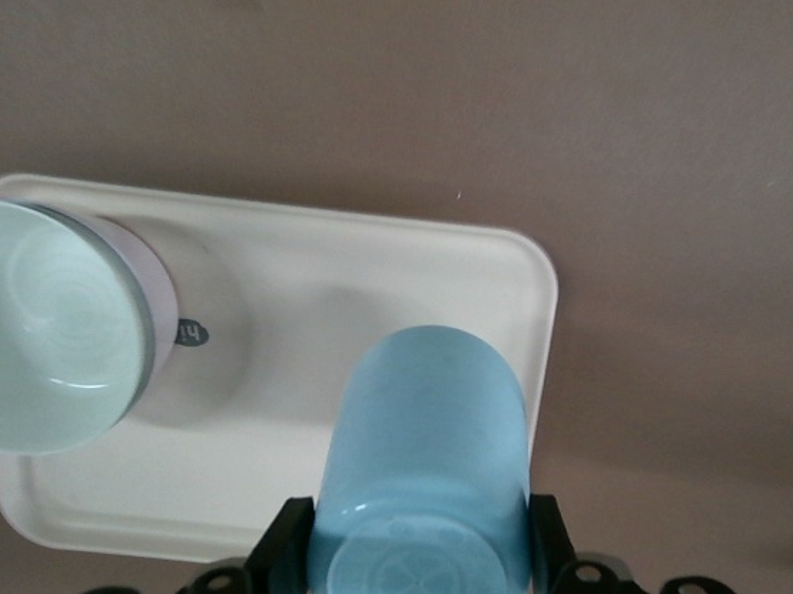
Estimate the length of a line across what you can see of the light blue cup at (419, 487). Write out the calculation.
Physical size ≈ 5.5 cm
Endpoints: (322, 487), (527, 487)
Apparent size = 527 − 322 = 205 px
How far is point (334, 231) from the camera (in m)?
0.291
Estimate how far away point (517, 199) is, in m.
0.289
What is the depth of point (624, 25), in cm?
26.8
